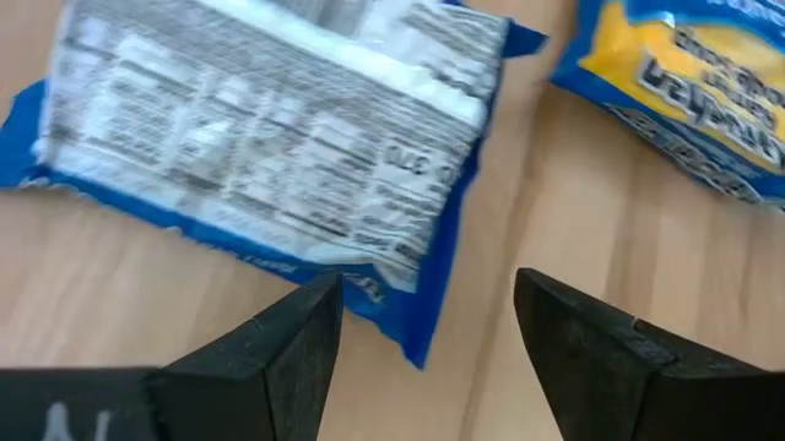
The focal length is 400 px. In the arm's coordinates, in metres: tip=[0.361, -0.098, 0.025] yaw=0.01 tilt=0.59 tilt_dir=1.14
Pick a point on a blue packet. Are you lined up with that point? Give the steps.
Blue packet: pixel (271, 135)
Spot straight below the gripper: (405, 294)
Error right in the picture ≈ -0.045 m
Error up in the picture ≈ 0.039 m
Picture right, in the arm's axes = (cos(yaw), sin(yaw)) = (cos(0.01), sin(0.01)) = (1.000, 0.010)
Picture up, in the arm's axes = (-sin(yaw), cos(yaw)) = (-0.010, 1.000)
Move = error right · picture right + error up · picture up = -0.045 · (1.000, 0.010) + 0.039 · (-0.010, 1.000) = (-0.045, 0.039) m
New position = tip + move = (0.361, -0.098) + (-0.045, 0.039) = (0.316, -0.059) m
Length of the move = √((-0.045)² + 0.039²) = 0.060 m
Lined up (within 0.02 m)? 0.060 ≥ 0.02, so no
